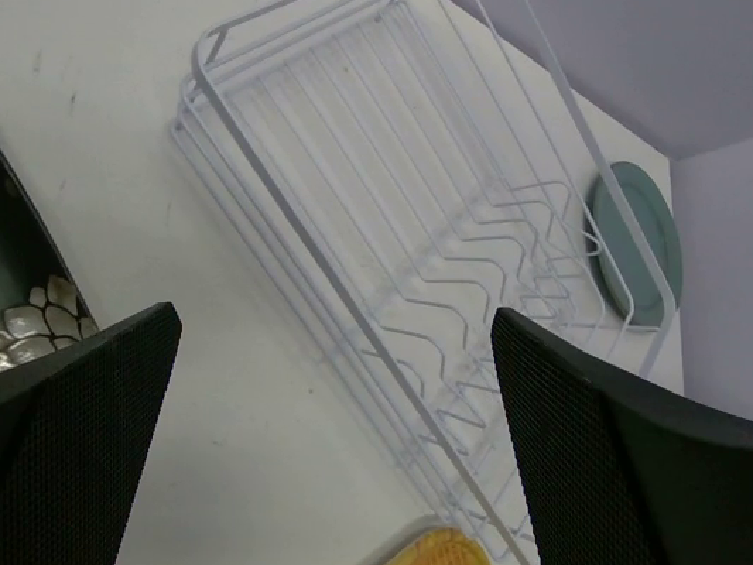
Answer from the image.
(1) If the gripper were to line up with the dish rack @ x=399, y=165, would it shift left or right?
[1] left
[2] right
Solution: [2] right
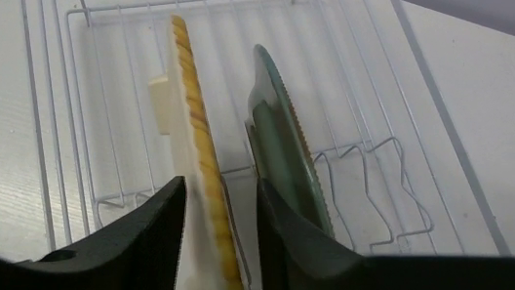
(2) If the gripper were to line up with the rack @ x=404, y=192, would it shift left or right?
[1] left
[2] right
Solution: [2] right
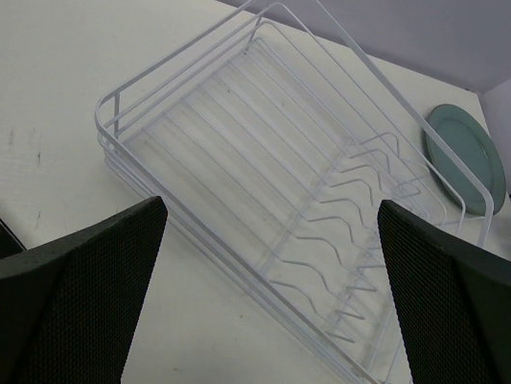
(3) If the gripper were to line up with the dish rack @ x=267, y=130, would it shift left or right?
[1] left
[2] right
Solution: [1] left
